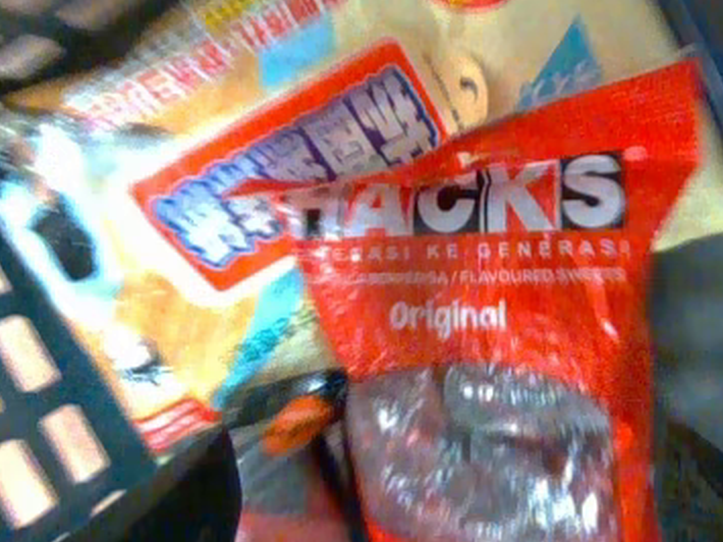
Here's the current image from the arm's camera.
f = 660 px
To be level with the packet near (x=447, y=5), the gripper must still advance 0.096 metres.
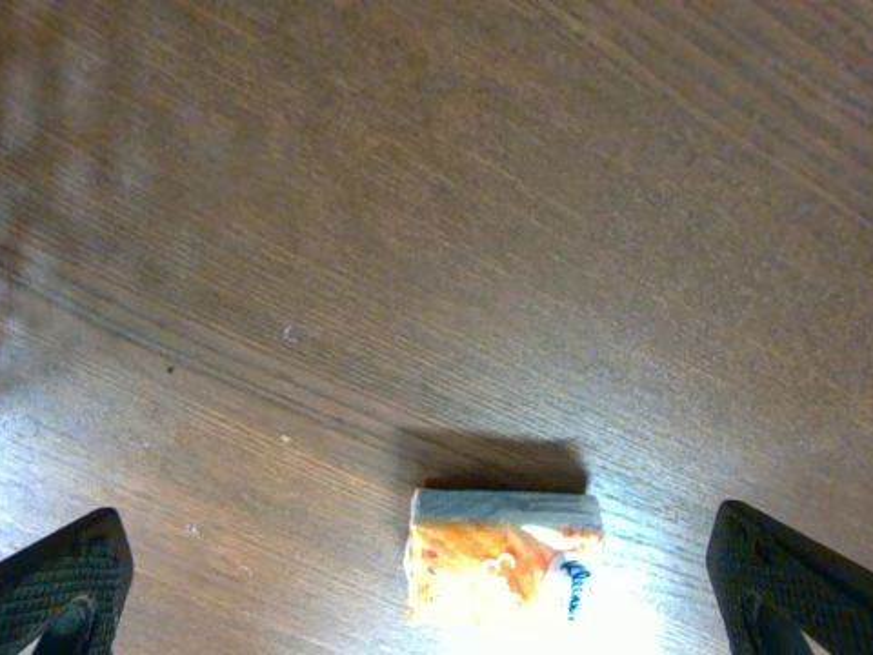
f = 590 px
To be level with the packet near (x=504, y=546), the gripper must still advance 0.090 metres.
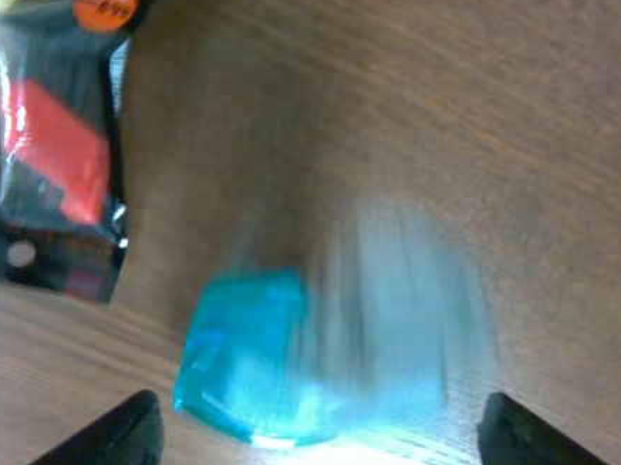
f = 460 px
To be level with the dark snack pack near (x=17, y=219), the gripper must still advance 0.103 metres.
